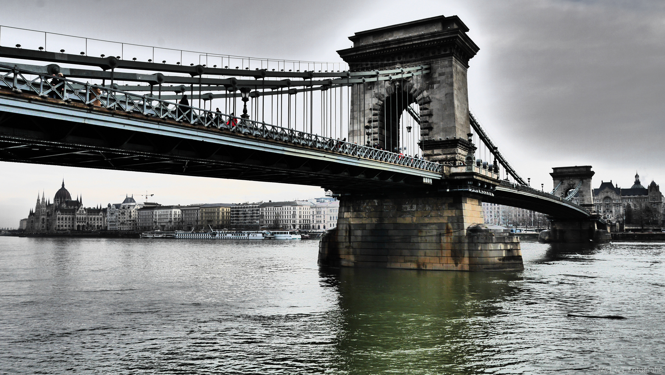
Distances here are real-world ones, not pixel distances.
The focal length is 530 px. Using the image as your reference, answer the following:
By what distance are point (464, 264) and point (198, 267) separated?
2480 centimetres

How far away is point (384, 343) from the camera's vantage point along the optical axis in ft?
56.0

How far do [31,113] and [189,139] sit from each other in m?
6.50

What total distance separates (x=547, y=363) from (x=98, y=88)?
56.3 ft

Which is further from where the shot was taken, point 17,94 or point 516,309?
point 516,309

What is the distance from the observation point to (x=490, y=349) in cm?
1636

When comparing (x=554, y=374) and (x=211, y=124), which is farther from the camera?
(x=211, y=124)

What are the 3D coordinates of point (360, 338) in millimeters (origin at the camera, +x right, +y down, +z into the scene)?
(955, 5051, 17844)

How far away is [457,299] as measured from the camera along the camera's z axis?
2564 centimetres

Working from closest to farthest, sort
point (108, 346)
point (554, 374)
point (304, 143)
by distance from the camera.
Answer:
point (554, 374), point (108, 346), point (304, 143)

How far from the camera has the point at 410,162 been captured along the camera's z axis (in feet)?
115

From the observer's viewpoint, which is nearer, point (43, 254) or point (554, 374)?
point (554, 374)

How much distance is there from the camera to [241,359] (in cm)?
1516

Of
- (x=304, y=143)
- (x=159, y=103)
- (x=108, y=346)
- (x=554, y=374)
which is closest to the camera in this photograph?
(x=554, y=374)

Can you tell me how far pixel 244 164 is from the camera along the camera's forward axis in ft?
88.3

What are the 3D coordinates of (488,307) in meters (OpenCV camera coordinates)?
(6.89, 5.31, 23.45)

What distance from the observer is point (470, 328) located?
63.3ft

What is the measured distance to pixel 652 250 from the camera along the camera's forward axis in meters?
71.5

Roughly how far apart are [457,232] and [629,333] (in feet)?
61.7

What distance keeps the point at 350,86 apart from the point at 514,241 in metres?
17.6

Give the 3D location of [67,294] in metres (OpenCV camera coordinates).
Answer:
(-14.79, 5.97, 29.66)

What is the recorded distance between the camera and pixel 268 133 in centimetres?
2619

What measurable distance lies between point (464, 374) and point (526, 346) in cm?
403
